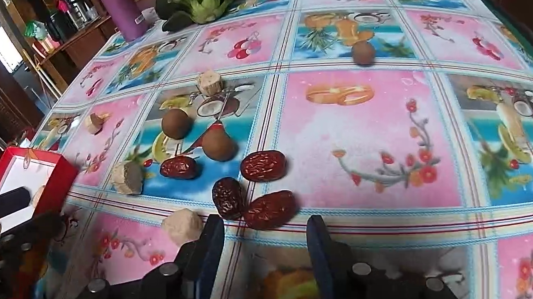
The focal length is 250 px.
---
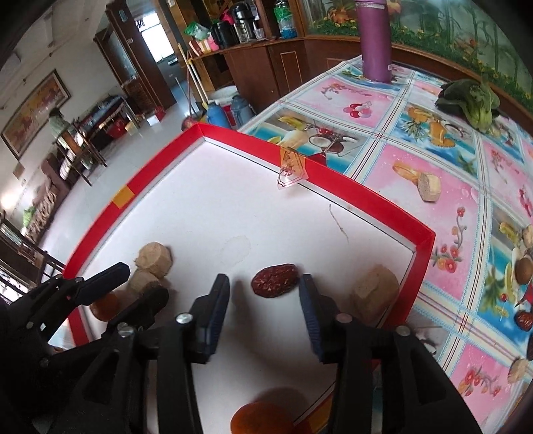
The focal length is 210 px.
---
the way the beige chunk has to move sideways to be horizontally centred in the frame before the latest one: right.
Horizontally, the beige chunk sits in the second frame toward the right.
